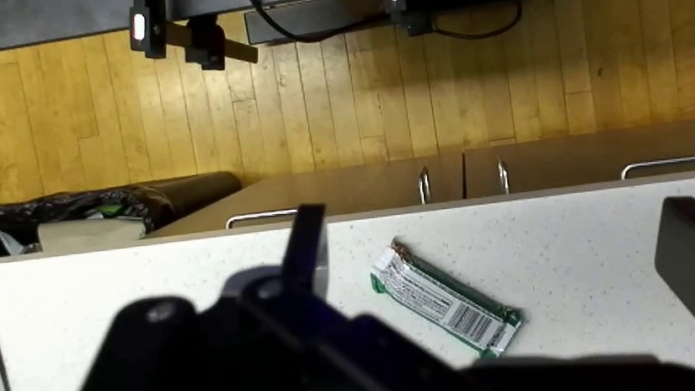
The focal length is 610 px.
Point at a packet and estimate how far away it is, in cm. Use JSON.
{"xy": [446, 302], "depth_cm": 52.7}
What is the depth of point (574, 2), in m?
1.328
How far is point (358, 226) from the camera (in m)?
0.556
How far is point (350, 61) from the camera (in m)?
1.413
